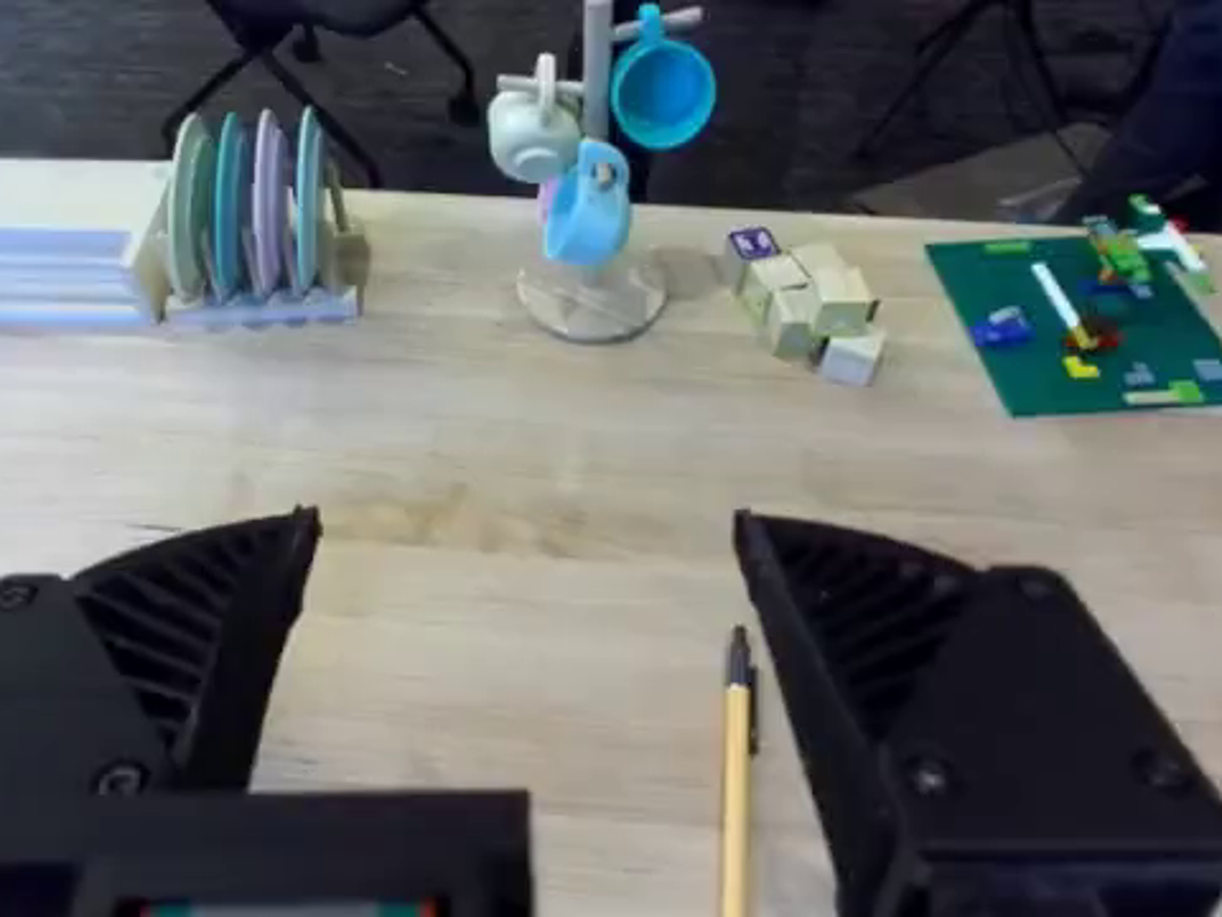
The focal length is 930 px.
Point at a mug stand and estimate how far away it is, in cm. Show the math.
Location: (589, 304)
Opposite edges: (525, 309), (666, 292)
Size in pixels = √((666 - 525)² + (309 - 292)²) = 142 px
Physical size ≈ 9.7 cm
Depth = focal length × physical size / size in pixels = 930 × 9.7 / 142 = 63.5 cm
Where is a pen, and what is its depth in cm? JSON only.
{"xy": [742, 673], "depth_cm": 46.0}
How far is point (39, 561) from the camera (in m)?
0.514
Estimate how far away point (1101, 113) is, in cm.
233.4
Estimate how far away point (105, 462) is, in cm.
55.7
